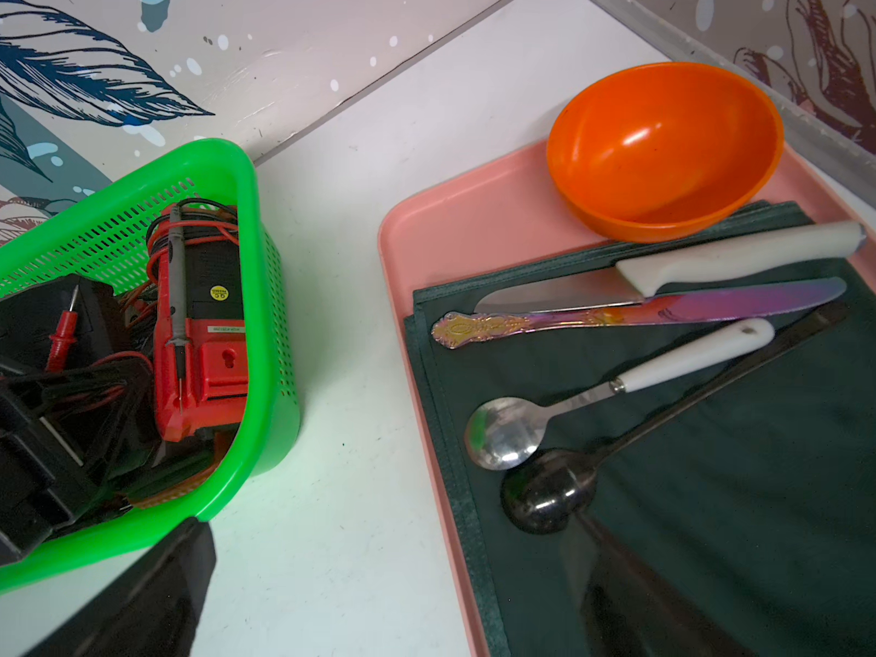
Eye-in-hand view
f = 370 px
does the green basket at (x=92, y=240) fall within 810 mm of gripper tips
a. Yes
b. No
a.
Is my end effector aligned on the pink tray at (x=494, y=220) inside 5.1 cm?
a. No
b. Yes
a.
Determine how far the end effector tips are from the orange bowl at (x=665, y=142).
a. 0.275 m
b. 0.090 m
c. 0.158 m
a.
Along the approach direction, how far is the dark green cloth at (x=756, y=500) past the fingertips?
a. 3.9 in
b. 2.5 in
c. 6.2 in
b.
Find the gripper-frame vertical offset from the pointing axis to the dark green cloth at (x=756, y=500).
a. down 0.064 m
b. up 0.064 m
a.
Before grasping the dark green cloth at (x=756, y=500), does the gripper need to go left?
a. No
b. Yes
a.
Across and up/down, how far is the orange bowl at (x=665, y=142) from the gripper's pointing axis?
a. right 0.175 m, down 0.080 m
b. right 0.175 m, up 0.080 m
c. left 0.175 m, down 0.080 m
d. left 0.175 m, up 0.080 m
b.
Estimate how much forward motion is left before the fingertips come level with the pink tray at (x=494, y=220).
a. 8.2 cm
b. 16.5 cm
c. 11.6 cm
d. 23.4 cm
d.
